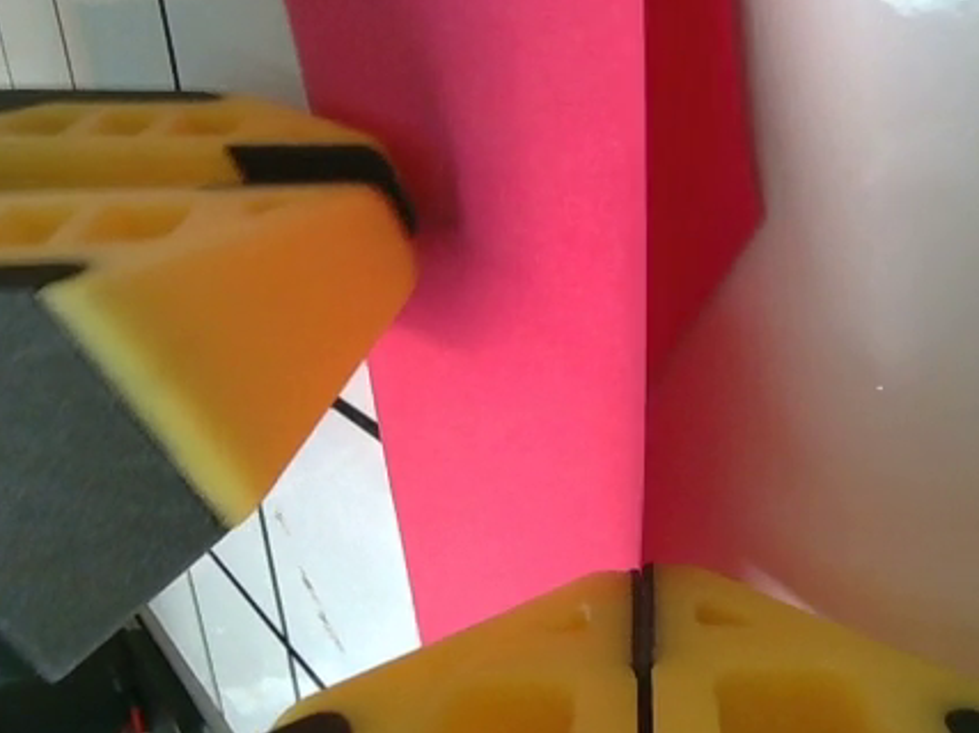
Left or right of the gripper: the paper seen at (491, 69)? left
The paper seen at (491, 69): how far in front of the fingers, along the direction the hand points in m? 0.035
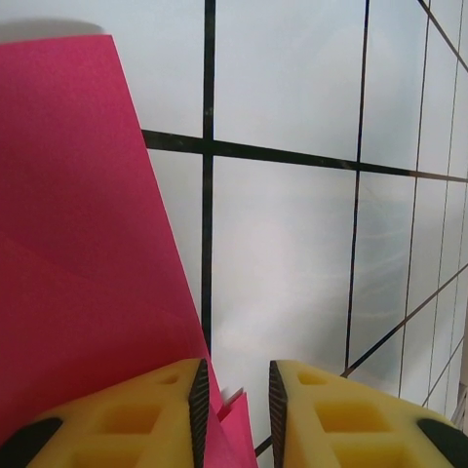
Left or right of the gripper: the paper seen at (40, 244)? left
